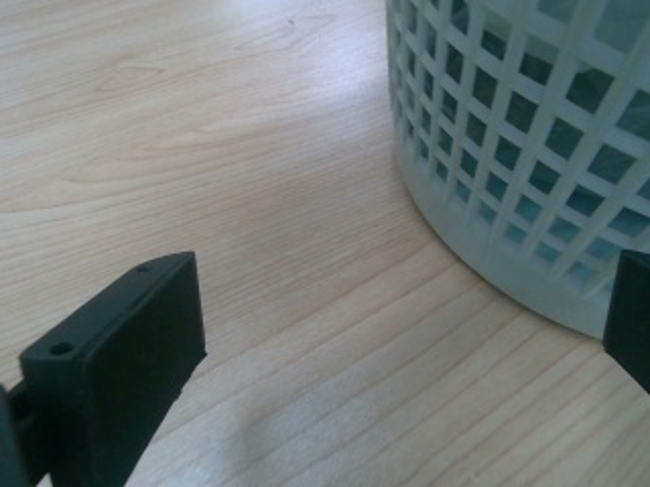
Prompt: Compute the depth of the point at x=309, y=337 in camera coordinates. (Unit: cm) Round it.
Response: Somewhere near 14 cm.

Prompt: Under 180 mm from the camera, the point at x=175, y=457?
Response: yes

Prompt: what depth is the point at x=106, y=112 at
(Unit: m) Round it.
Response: Depth: 0.20 m.

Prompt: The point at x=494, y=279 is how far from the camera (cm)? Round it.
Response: 14 cm, roughly.

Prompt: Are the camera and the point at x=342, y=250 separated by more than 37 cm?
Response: no

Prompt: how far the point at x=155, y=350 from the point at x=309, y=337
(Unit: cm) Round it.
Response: Around 7 cm, point to point.

